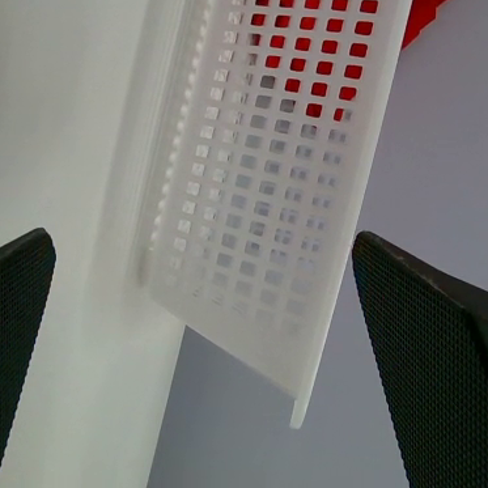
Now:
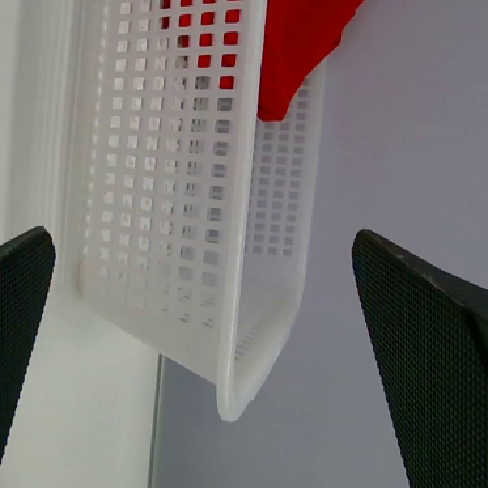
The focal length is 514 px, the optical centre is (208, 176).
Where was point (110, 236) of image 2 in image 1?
[187, 228]
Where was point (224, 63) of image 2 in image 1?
[348, 74]
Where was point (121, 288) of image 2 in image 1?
[193, 282]
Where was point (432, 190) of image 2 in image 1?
[465, 218]
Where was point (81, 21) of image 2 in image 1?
[189, 4]
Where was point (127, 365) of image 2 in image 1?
[157, 355]
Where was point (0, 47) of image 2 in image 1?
[129, 21]
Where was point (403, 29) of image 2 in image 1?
[461, 57]
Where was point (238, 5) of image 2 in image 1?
[372, 18]
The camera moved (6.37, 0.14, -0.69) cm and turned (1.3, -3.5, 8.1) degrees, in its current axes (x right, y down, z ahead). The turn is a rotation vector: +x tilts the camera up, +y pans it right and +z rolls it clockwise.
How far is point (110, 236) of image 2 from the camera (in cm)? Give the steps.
Same point in image 1: (187, 228)
Lens distortion: small
With the camera's turn undone = (187, 228) rotated by (-1.3, 3.5, -8.1) degrees = (227, 240)
Disparity in x = 227 − 110 = 117 px
Pixels from centre = 227 − 208 = 19 px
Depth = (focal length × move right − pixels from centre × move ahead) ÷ disparity = (514 × 6.37 − 19 × (-0.69)) ÷ 117 = (3274.18 − (-13.11)) ÷ 117 = 3287.29 ÷ 117 = 28.1 cm
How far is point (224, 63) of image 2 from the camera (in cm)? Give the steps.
Same point in image 1: (348, 74)
Lens distortion: small
With the camera's turn undone = (348, 74) rotated by (-1.3, 3.5, -8.1) degrees = (366, 63)
Disparity in x = 366 − 224 = 142 px
Pixels from centre = 366 − 208 = 158 px
Depth = (focal length × move right − pixels from centre × move ahead) ÷ disparity = (514 × 6.37 − 158 × (-0.69)) ÷ 142 = (3274.18 − (-109.02)) ÷ 142 = 3383.2 ÷ 142 = 23.8 cm
